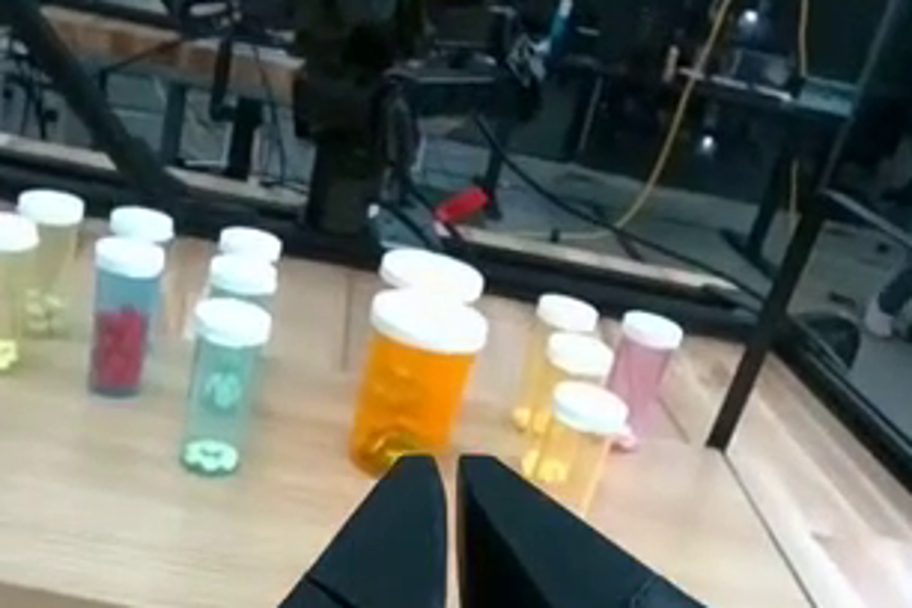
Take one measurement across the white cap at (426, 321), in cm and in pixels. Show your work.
Real size ≈ 4.5 cm
Opposite edges: (374, 307), (486, 339)
Size in the image = √((486 - 374)² + (339 - 307)²) = 116 px
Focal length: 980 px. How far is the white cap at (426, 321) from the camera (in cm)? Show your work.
Distance = focal length · real size / size in the image = 980 · 4.5 / 116 = 38.0 cm
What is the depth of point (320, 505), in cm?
34.1
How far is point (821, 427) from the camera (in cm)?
60.9
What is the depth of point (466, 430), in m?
0.412
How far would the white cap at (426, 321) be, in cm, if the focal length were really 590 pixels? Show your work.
Distance = focal length · real size / size in the image = 590 · 4.5 / 116 = 22.9 cm
